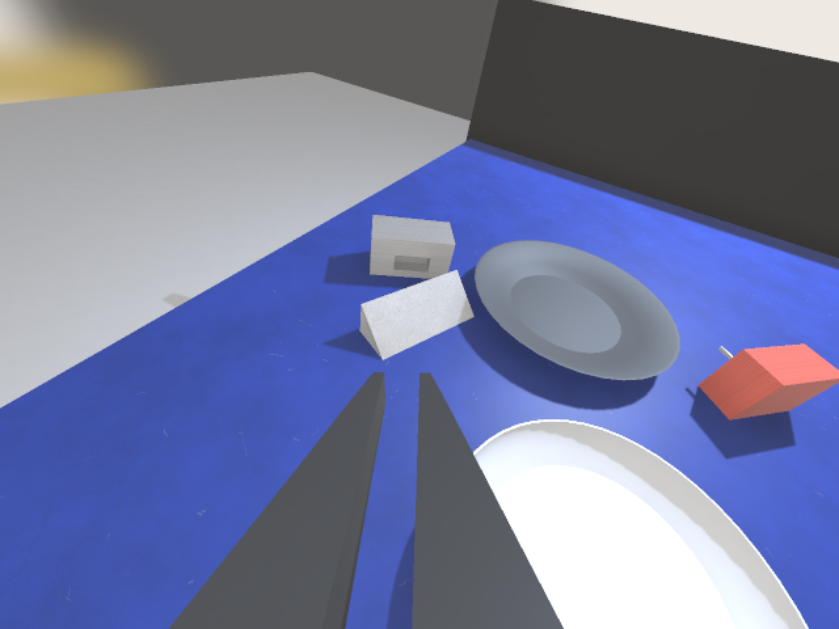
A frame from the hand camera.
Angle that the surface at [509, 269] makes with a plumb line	65°
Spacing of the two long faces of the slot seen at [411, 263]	2 cm
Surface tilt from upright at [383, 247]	0°
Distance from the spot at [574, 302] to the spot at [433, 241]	18 cm
